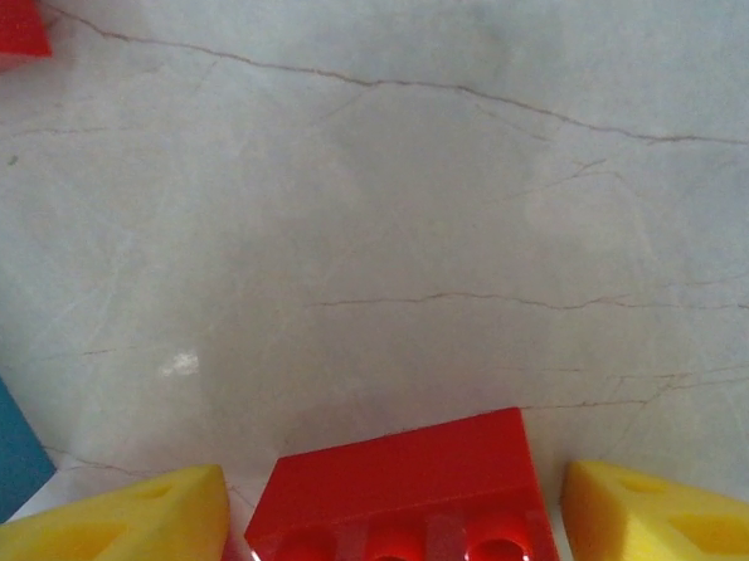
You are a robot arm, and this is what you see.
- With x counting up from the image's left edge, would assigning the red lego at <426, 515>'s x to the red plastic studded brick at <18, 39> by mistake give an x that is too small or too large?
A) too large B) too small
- A
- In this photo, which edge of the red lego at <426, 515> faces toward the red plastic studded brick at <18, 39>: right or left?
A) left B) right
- A
